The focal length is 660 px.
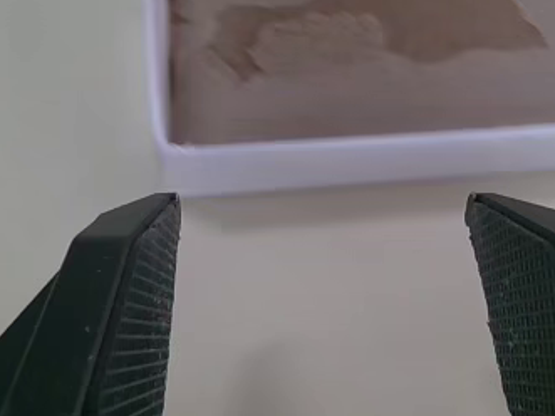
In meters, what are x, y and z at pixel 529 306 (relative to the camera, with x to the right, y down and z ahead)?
(0.031, 0.012, 0.082)

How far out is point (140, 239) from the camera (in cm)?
7.7

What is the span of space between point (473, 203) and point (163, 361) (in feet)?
0.172

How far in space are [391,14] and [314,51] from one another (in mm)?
30

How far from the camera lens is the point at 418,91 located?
0.192 meters

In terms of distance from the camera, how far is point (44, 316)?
0.221 feet

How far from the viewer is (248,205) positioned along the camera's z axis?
165 millimetres

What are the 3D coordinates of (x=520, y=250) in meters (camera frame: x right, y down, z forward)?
(0.031, 0.005, 0.085)

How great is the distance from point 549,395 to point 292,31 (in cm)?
14.2

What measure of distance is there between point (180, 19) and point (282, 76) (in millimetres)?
35

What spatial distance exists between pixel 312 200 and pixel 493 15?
94 millimetres

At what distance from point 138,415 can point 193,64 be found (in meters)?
0.128

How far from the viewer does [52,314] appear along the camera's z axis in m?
0.067

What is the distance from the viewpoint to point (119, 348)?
6.7 centimetres

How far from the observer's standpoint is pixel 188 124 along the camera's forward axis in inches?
6.73

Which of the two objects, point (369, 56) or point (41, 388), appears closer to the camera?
point (41, 388)

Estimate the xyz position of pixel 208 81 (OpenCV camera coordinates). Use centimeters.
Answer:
(-1.9, -3.5, 18.1)

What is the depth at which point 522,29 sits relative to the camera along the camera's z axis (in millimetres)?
207

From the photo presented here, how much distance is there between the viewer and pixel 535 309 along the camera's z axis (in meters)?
0.080
